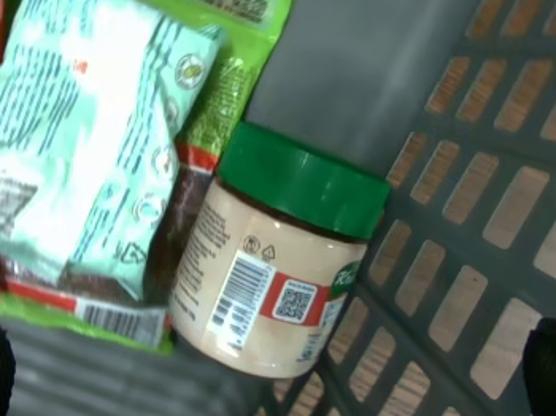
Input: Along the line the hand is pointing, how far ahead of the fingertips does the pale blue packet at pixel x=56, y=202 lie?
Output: 8.8 cm
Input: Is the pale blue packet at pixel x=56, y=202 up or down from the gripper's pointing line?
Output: down
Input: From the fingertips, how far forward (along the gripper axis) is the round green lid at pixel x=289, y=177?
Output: 8.4 cm
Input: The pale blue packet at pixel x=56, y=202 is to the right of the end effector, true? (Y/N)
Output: N
